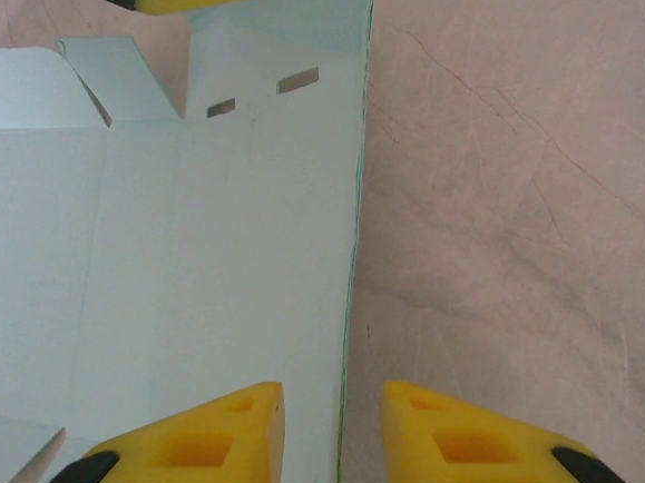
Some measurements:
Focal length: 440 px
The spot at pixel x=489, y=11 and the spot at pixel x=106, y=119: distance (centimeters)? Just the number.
18.2
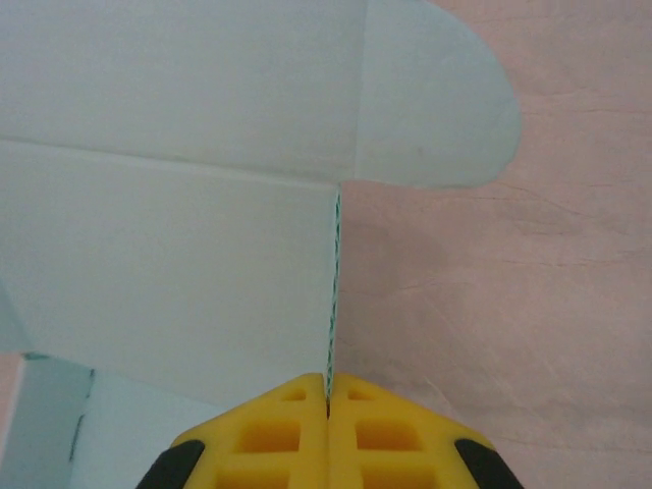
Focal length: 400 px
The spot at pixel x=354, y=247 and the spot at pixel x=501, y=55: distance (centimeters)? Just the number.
11.6
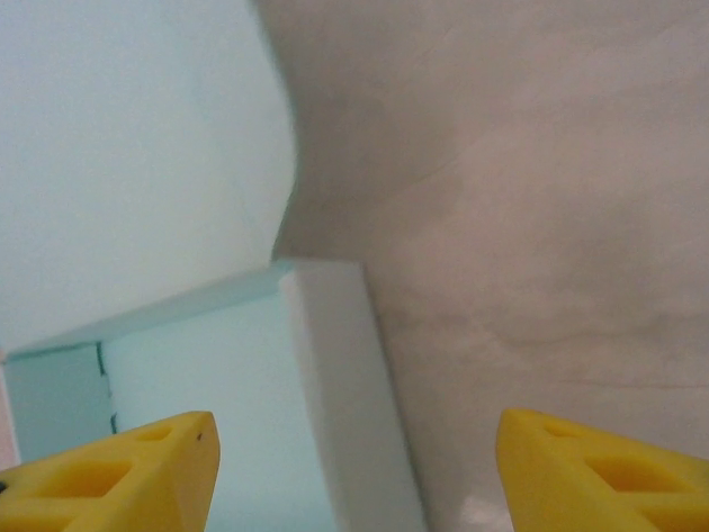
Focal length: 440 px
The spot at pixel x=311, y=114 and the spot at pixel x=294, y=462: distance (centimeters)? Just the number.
12.9
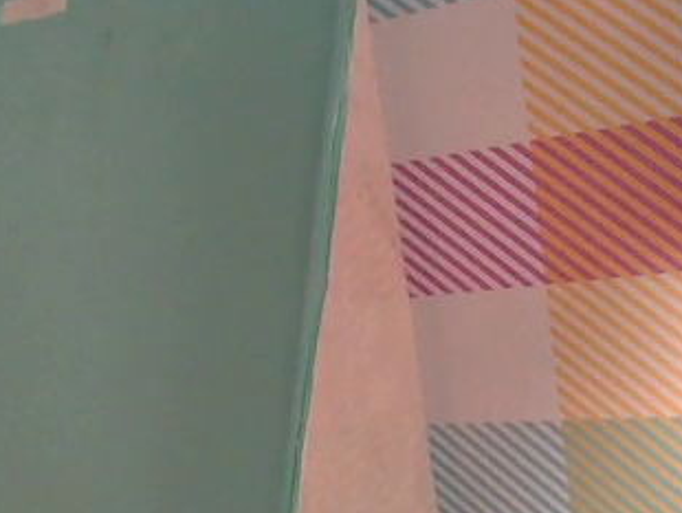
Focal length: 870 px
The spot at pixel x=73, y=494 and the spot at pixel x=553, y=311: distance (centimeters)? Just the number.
44.4
